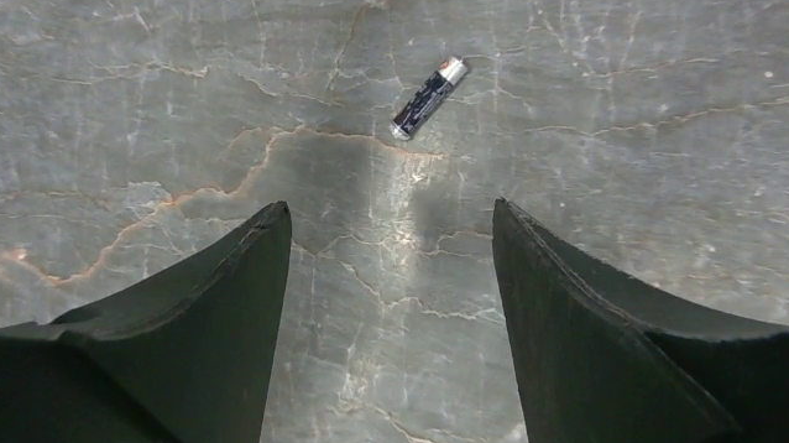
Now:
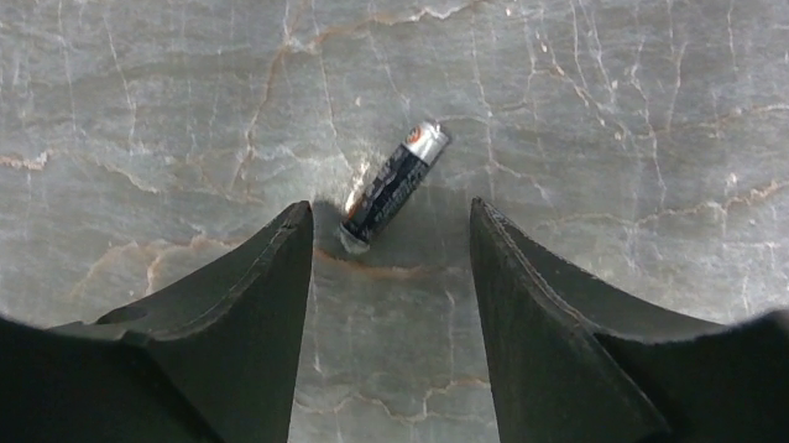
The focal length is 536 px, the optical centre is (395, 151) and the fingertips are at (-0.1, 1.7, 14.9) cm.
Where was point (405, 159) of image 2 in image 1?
[437, 79]
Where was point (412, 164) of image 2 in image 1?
[442, 83]
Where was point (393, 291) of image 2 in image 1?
[423, 169]
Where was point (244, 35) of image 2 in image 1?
out of view
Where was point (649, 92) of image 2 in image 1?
[610, 45]
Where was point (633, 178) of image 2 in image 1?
[593, 104]
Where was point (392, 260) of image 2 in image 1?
[425, 149]
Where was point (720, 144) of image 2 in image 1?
[657, 83]
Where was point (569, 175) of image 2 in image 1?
[548, 98]
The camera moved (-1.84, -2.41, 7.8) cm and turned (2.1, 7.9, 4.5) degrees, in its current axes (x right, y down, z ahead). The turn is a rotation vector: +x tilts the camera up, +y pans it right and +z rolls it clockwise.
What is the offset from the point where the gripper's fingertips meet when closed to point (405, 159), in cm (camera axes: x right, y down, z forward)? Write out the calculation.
In image 1: (437, 79)
Lens distortion: small
Corrected for the turn = (437, 79) rotated by (-2.1, -7.9, -4.5) degrees = (358, 99)
Disparity in y = 99 - 159 = -60 px
Pixels from centre = 99 - 151 = -52 px
Depth = (focal length * move down - pixels from centre * move ahead) / disparity = (536 * (-2.41) - (-52) * 7.8) / (-60) = (-1291.76 - (-405.6)) / (-60) = -886.16 / (-60) = 14.8 cm
Right of the camera = (x - centre x) * depth / focal length = (405 - 395) * 14.8 / 536 = 0.3 cm
Down from the camera = (y - centre y) * depth / focal length = (159 - 151) * 14.8 / 536 = 0.2 cm
From the fingertips = (right, down, depth) - fingertips = (0.3, 0.2, 14.8) - (-0.1, 1.7, 14.9) = (0.4, -1.5, -0.1) cm
Between the fingers? maybe
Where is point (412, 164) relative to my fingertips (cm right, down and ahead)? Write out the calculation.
In image 1: (442, 83)
Lens distortion: small
Corrected for the turn = (442, 83) rotated by (-2.1, -7.9, -4.5) degrees = (363, 102)
Disparity in y = 102 - 164 = -62 px
Pixels from centre = 102 - 151 = -49 px
Depth = (focal length * move down - pixels from centre * move ahead) / disparity = (536 * (-2.41) - (-49) * 7.8) / (-62) = (-1291.76 - (-382.2)) / (-62) = -909.56 / (-62) = 14.7 cm
Right of the camera = (x - centre x) * depth / focal length = (412 - 395) * 14.7 / 536 = 0.5 cm
Down from the camera = (y - centre y) * depth / focal length = (164 - 151) * 14.7 / 536 = 0.4 cm
From the fingertips = (right, down, depth) - fingertips = (0.5, 0.4, 14.7) - (-0.1, 1.7, 14.9) = (0.6, -1.3, -0.2) cm
Between the fingers? maybe
